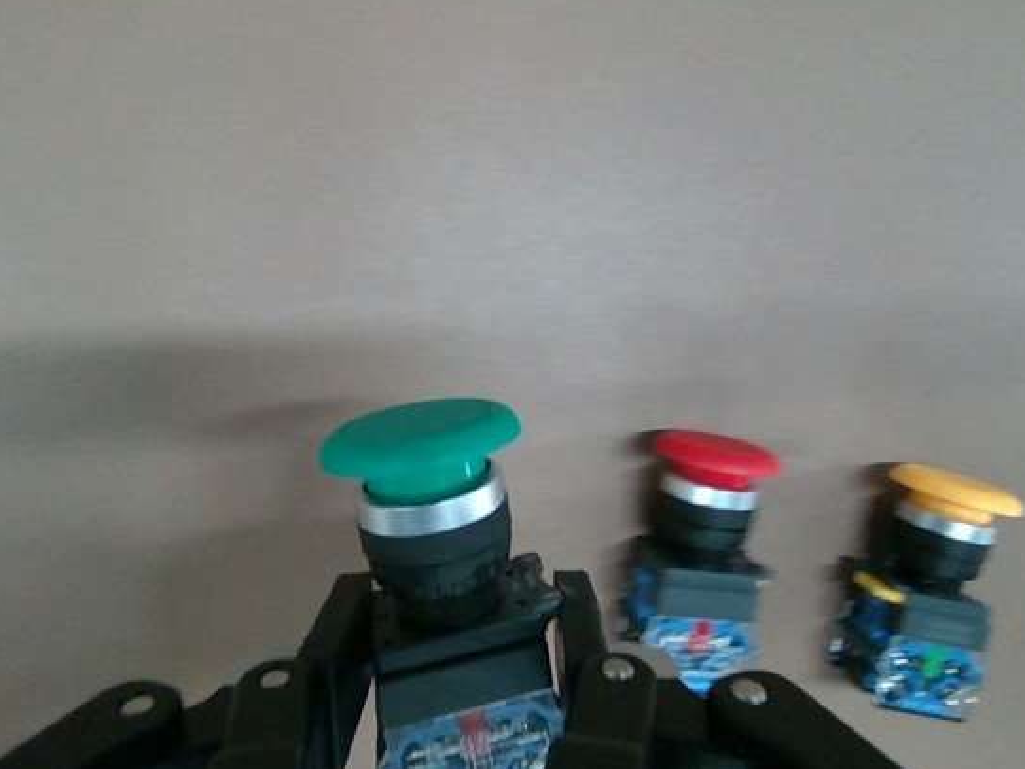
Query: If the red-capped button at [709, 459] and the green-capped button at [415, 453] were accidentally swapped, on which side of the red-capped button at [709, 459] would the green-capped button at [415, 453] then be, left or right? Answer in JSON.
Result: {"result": "right"}
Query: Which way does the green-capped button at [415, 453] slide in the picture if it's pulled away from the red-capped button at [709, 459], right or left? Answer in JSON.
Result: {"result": "left"}
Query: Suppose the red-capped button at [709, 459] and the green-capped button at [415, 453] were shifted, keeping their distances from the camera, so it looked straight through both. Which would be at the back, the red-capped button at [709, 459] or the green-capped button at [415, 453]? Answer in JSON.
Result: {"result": "the red-capped button"}
